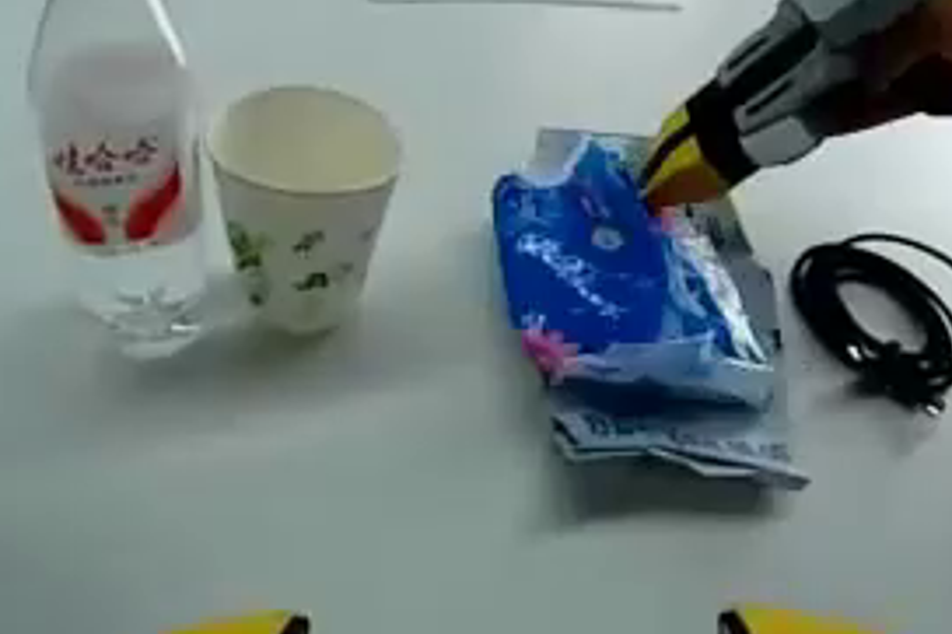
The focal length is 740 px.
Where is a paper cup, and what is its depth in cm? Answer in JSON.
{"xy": [302, 152], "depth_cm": 27.8}
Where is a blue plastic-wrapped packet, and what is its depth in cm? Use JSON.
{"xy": [621, 292], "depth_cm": 31.5}
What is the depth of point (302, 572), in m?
0.222
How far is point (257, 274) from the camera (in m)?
0.266
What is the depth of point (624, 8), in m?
0.606
